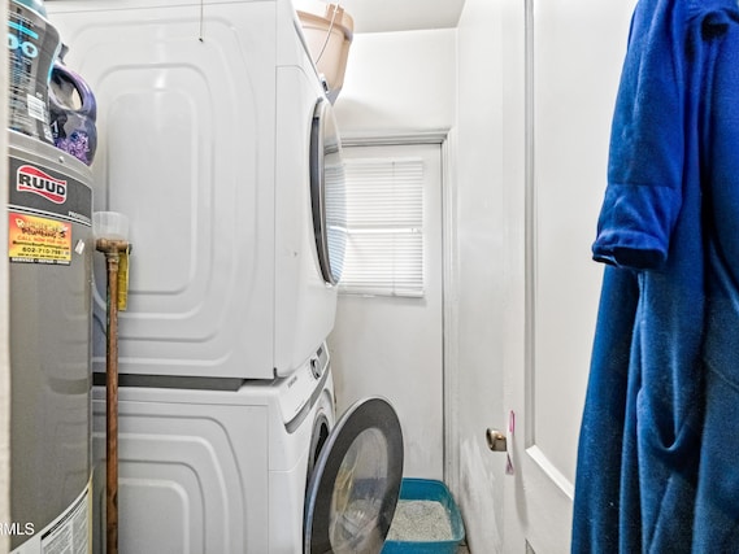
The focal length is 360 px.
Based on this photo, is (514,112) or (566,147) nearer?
(566,147)

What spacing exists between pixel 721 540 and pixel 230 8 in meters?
1.15

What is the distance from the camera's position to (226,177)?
0.81 meters

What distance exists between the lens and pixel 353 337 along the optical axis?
2084 millimetres

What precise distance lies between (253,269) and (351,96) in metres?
1.50

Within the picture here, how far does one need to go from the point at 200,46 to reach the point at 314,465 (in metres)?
1.04

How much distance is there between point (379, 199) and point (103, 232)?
4.88 ft

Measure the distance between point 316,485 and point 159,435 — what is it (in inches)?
14.8

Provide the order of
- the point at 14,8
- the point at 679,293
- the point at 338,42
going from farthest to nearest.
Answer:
the point at 338,42
the point at 14,8
the point at 679,293

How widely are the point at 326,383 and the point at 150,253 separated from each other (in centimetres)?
68

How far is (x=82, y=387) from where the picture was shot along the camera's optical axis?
0.67m

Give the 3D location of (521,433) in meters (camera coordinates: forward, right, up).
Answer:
(0.82, 0.34, -0.35)

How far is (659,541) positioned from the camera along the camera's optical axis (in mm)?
382

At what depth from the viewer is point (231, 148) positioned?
0.81 metres

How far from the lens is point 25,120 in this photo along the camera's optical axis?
560mm

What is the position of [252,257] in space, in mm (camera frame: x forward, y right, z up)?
(805, -264, 44)

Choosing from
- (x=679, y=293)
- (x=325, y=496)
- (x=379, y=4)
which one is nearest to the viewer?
(x=679, y=293)

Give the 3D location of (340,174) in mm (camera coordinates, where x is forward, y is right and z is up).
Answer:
(1257, -102, 357)

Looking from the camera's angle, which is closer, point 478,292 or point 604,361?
point 604,361

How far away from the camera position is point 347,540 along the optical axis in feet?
3.32

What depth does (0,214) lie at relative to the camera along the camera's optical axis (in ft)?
0.72

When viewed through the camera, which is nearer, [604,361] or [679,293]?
[679,293]

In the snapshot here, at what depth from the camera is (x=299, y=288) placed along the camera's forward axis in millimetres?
819
